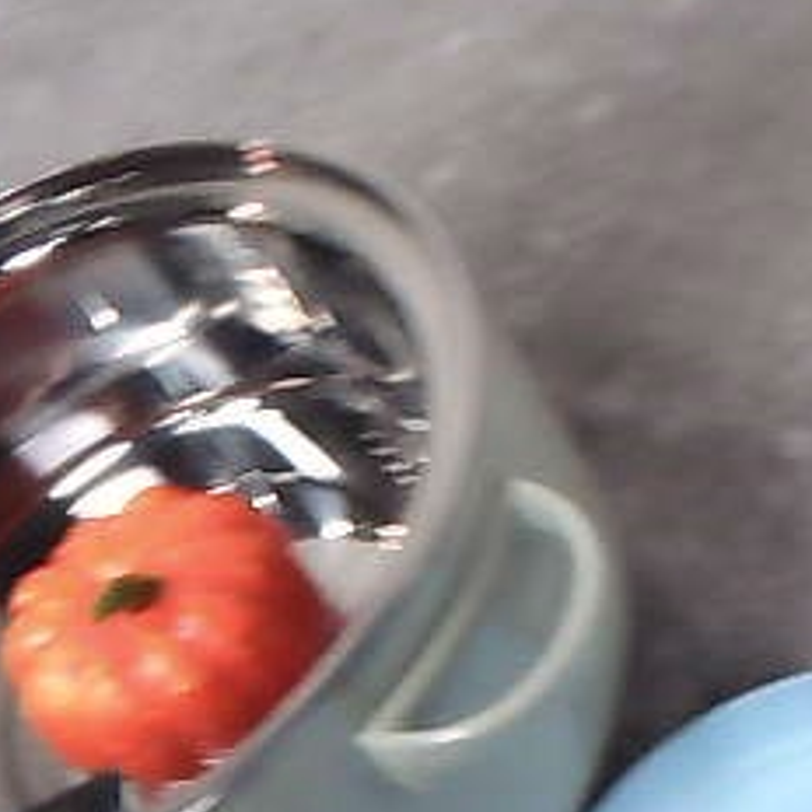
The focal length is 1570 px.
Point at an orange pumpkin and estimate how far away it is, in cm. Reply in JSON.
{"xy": [169, 617], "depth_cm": 38.6}
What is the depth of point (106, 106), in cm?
72.3
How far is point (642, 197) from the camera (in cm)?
57.7
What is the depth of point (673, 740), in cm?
41.5
